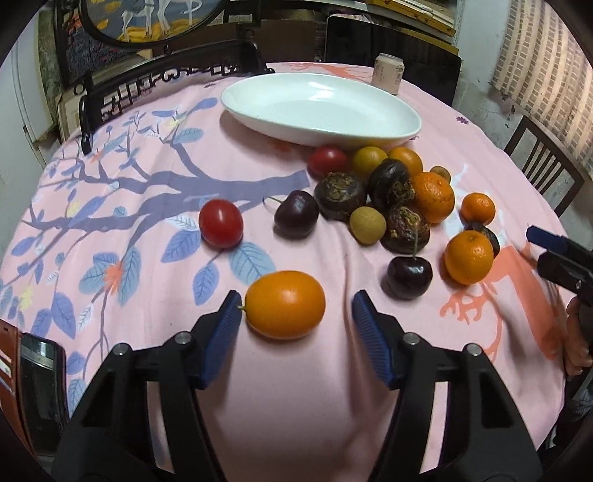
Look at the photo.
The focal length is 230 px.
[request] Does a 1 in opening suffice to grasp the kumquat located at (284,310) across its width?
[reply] No.
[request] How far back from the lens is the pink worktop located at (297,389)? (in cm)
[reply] Looks like 10 cm.
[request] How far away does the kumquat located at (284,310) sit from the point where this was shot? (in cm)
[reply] Looks like 10 cm.
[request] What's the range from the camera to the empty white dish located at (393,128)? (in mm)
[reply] Close to 262 mm.
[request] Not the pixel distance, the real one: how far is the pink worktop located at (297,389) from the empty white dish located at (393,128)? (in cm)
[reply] Roughly 31 cm.
